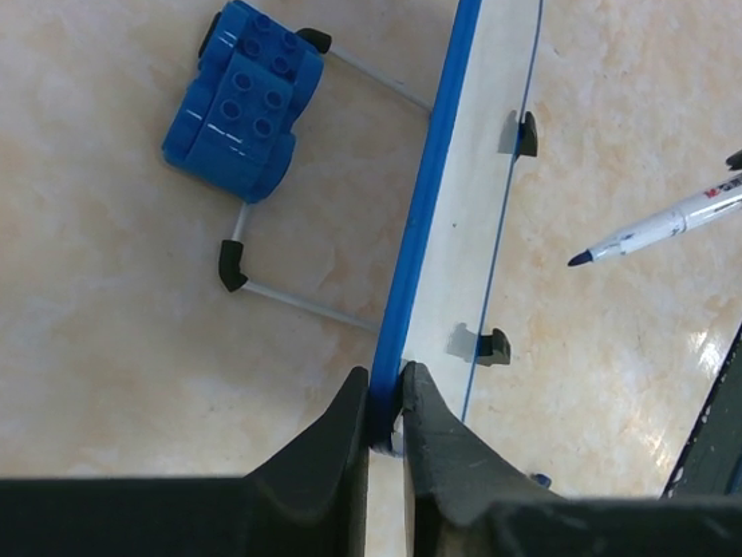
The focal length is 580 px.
**Question:** After a quarter turn to the right, which edge would the studded blue plastic block at pixel column 229, row 139 be closer to, the bottom or top?
(A) top
(B) bottom
**Answer:** A

**Question:** To extend this photo's scene beyond the studded blue plastic block at pixel column 229, row 139, continuing away from the gripper, should I add canvas on the right or left edge?
(A) right
(B) left
**Answer:** B

